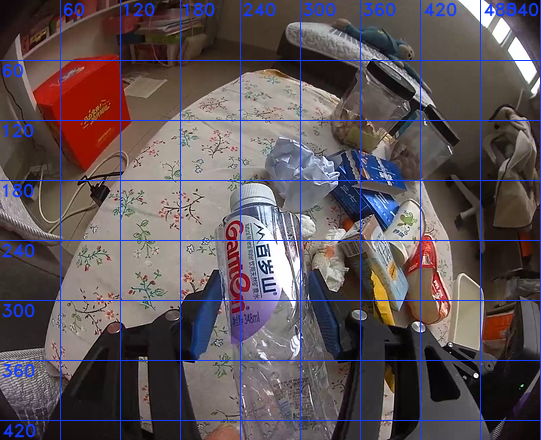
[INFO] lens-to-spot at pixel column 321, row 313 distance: 3.5 inches
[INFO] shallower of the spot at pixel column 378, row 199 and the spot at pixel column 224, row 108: The spot at pixel column 378, row 199
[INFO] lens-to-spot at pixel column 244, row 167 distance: 10.7 inches
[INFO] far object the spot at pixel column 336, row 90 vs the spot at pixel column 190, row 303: The spot at pixel column 336, row 90
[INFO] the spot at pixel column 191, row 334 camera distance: 2.8 inches
